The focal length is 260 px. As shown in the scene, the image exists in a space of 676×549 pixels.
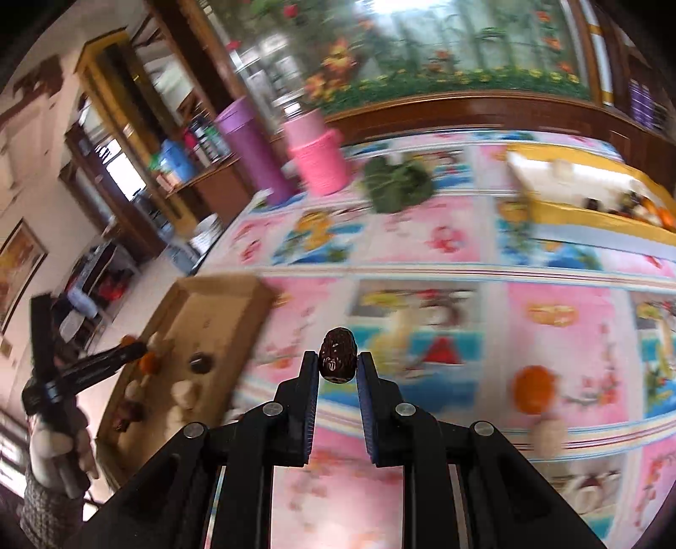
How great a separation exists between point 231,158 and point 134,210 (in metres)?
2.632

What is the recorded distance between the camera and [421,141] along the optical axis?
0.412 metres

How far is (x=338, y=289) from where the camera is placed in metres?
0.269

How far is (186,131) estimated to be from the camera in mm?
1427

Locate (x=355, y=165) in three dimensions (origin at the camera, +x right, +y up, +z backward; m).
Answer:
(0.041, 0.237, -0.449)

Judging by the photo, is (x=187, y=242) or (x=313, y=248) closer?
(x=313, y=248)

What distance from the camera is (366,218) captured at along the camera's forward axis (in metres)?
0.334

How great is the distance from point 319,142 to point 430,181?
0.577 ft

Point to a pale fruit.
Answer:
(549, 435)

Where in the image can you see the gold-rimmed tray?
[592, 213]

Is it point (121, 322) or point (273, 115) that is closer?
point (273, 115)

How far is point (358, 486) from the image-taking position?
14.1 cm

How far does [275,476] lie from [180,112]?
245.4 cm

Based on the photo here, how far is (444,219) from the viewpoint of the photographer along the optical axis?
278 millimetres

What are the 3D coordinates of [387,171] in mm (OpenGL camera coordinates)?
(70, 158, -312)

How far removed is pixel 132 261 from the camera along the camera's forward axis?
301.3cm

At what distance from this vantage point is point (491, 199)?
0.271m

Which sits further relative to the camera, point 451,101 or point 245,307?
point 451,101

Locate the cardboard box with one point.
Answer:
(249, 295)

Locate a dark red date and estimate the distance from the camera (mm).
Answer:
[336, 356], 131 mm

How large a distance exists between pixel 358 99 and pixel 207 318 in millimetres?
1209
